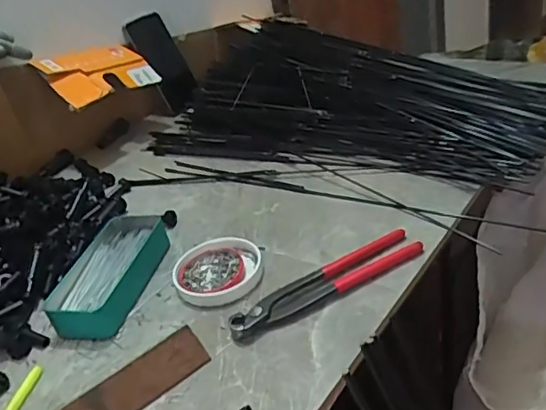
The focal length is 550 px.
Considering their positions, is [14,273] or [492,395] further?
[492,395]

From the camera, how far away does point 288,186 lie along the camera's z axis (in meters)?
0.696

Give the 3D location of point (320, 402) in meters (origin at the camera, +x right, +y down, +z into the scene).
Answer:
(0.036, 0.149, 0.415)

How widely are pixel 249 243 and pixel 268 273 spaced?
0.052 metres

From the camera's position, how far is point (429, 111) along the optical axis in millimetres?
722

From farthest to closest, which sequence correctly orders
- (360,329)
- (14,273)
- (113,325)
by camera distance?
(14,273), (113,325), (360,329)

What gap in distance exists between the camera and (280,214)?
0.648m

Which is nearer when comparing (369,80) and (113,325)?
(113,325)

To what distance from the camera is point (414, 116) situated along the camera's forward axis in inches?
28.47

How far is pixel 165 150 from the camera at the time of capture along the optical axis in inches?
34.02

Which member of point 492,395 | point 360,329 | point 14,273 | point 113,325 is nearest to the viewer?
point 360,329

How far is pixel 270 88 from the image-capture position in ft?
2.798

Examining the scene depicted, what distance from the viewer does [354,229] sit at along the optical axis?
58.8cm

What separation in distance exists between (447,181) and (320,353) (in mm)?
297

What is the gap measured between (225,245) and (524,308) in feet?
1.688

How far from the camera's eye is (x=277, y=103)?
834 millimetres

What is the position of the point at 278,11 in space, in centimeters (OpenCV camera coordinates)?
(1.3, -44.8, 127.1)

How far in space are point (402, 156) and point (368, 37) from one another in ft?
6.585

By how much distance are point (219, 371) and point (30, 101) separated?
0.604 meters

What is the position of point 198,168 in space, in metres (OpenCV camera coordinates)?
(-0.106, -0.052, 0.787)

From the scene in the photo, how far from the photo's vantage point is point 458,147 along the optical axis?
669 millimetres

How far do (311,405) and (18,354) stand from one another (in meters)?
0.291
